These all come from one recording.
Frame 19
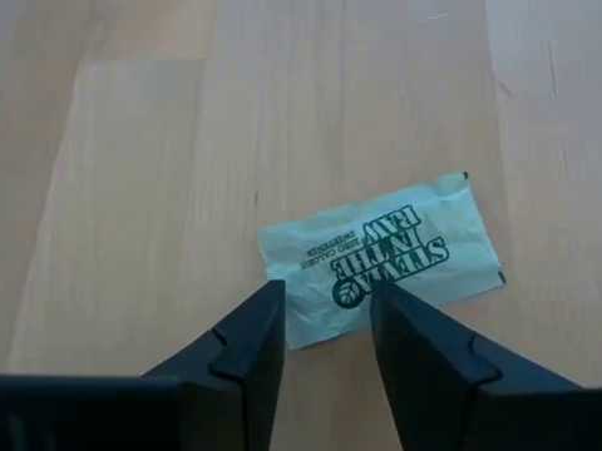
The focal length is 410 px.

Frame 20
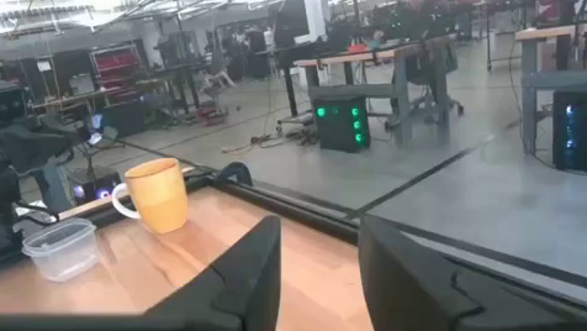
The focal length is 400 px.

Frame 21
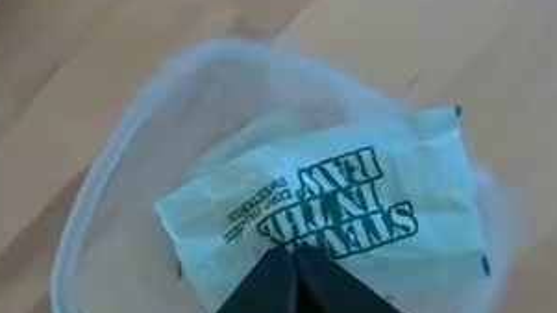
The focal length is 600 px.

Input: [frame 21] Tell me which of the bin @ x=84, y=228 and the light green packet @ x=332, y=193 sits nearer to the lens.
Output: The light green packet.
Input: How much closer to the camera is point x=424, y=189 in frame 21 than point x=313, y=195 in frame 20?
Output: 2881 mm.
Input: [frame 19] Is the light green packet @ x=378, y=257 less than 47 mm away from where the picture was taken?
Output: No.
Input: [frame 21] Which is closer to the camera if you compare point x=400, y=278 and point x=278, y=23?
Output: Point x=400, y=278.
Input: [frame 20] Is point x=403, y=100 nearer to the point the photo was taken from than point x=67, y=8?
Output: Yes.
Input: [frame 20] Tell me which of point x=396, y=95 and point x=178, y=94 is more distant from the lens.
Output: Point x=178, y=94.
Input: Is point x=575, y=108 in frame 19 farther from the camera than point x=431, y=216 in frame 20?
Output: No.
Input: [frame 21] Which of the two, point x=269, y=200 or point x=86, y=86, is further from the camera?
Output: Point x=86, y=86.
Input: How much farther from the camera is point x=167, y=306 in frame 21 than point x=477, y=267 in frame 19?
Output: 68 mm.
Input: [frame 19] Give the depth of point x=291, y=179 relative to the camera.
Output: Approximately 128 mm.
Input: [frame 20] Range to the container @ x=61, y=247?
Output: Approximately 526 mm.
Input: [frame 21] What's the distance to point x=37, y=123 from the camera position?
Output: Approximately 189 mm.
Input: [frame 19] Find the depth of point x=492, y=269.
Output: Approximately 115 mm.
